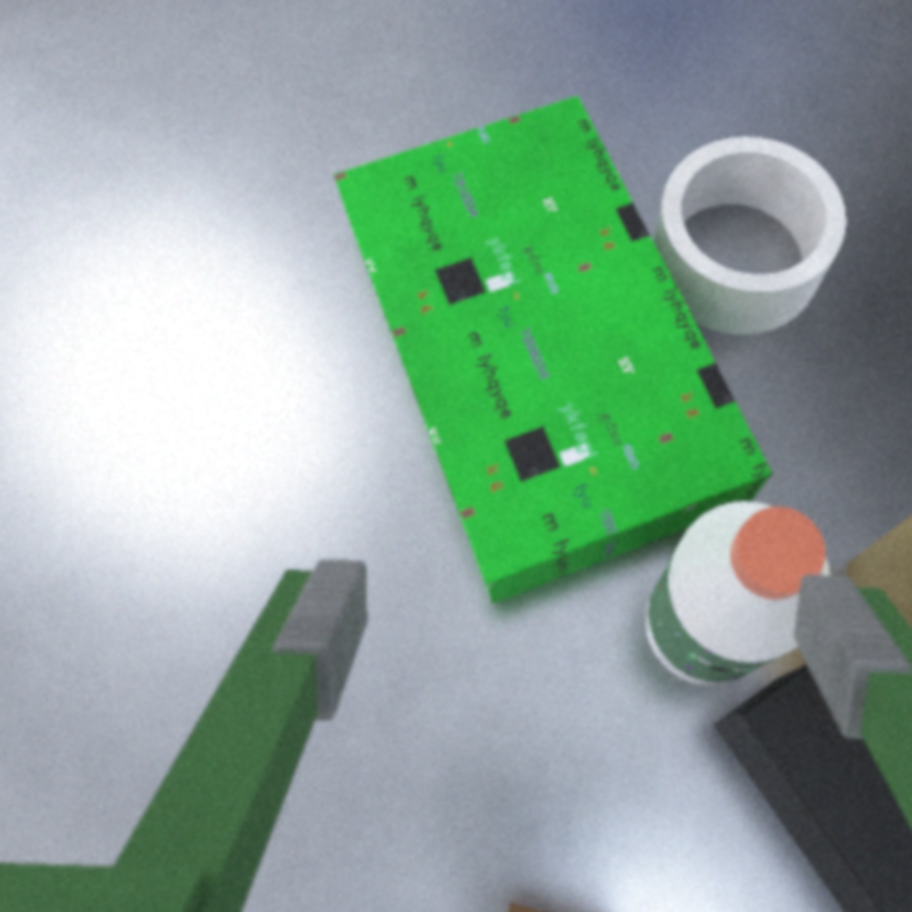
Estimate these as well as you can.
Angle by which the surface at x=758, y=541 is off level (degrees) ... 0
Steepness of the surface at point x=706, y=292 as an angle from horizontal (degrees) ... 90
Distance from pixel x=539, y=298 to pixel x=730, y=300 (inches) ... 4.0
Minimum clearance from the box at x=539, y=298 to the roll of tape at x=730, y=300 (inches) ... 0.3
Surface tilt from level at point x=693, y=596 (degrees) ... 61
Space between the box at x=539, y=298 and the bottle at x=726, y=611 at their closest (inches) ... 0.6
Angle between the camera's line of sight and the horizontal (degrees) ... 70
